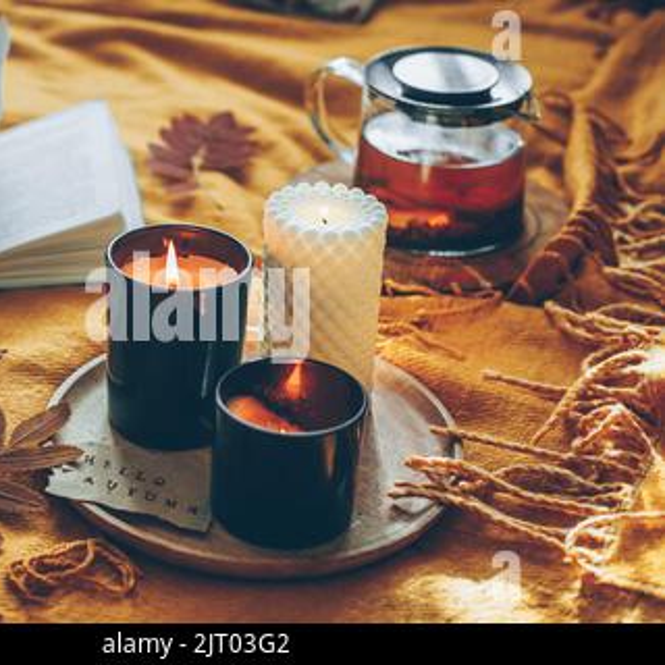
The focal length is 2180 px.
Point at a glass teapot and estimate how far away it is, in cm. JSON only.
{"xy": [437, 144], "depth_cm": 152.0}
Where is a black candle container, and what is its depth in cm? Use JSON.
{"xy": [181, 358], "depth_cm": 126.0}
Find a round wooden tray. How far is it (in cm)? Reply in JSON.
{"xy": [267, 564], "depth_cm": 120.4}
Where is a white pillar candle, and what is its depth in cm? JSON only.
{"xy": [331, 267], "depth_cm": 130.3}
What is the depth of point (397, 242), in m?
1.523
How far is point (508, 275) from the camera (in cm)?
150.3
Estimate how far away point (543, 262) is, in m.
1.502
